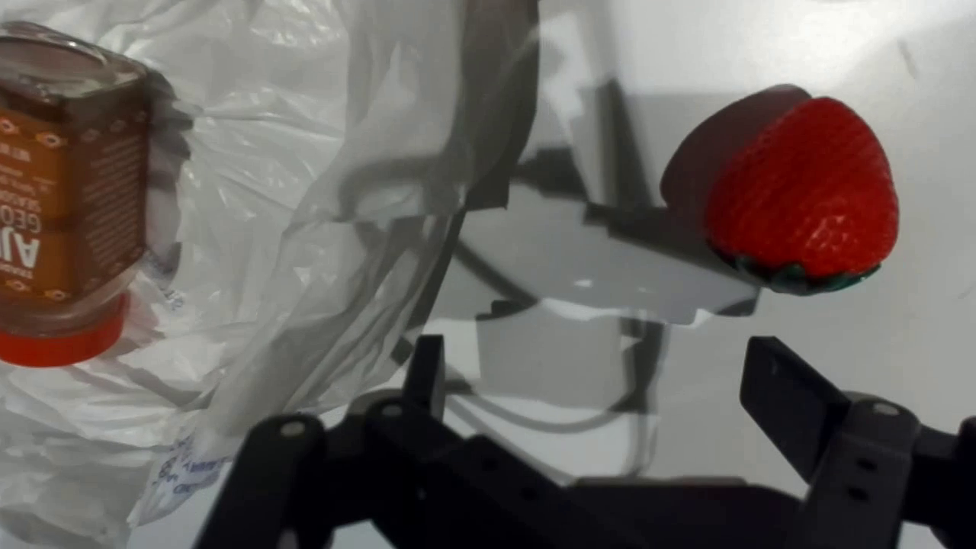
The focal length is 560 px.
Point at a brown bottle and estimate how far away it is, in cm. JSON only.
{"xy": [72, 183], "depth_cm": 16.5}
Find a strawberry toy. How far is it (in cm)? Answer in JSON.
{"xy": [813, 191], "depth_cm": 13.5}
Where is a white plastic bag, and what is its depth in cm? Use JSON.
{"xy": [396, 113], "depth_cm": 13.6}
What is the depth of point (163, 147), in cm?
19.5
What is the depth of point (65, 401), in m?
0.219
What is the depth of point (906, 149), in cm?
16.1
